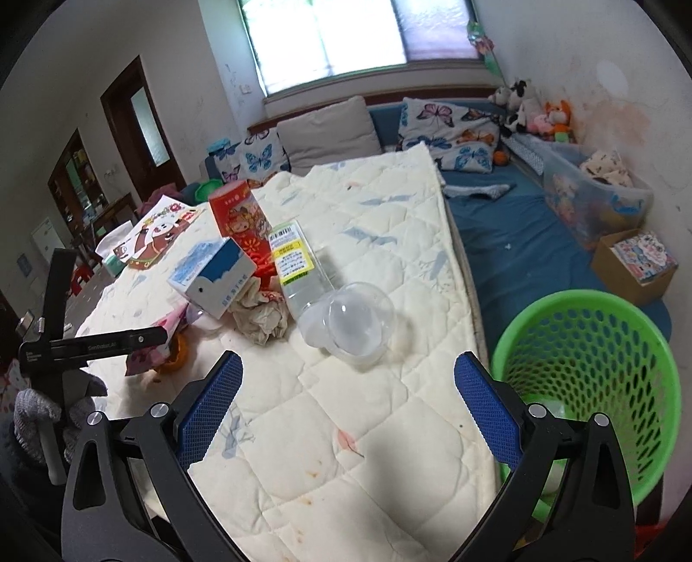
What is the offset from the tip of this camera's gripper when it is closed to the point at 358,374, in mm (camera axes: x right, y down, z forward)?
(7, 41, 77)

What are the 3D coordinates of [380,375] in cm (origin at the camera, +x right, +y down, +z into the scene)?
(2.6, 7.6, 20.1)

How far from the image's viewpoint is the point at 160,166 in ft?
7.428

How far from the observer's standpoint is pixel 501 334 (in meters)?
0.518

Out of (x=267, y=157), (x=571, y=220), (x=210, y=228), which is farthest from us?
(x=267, y=157)

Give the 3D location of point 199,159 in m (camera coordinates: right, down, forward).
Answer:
(-1.295, -1.044, 1.900)

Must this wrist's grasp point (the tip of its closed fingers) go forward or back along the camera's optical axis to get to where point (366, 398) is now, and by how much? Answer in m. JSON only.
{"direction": "forward", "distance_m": 0.059}

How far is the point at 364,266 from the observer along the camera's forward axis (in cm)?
30.7

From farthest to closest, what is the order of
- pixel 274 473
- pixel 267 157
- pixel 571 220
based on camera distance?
1. pixel 267 157
2. pixel 571 220
3. pixel 274 473

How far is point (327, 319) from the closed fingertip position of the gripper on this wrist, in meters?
0.073

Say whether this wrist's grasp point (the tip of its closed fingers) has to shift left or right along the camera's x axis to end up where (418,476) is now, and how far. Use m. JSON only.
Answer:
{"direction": "right", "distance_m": 0.045}

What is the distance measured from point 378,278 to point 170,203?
70.7 cm

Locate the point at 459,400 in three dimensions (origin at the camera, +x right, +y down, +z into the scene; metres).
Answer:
(0.080, 0.088, 0.166)

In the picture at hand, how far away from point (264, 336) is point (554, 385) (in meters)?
0.441

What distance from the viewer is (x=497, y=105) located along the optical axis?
116.8 centimetres

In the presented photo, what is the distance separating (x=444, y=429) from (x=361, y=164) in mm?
546

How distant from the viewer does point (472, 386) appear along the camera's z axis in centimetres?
9.0

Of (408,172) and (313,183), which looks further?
(313,183)

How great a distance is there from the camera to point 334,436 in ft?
0.557

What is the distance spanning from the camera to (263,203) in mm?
553

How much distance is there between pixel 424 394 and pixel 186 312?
26.9cm

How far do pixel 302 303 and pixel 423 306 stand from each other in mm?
109

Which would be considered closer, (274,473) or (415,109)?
(274,473)

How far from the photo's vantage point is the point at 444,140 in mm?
1260

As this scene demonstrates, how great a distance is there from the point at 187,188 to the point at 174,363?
6.646 ft

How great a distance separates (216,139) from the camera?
1782 mm

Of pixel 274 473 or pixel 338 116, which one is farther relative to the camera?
pixel 338 116
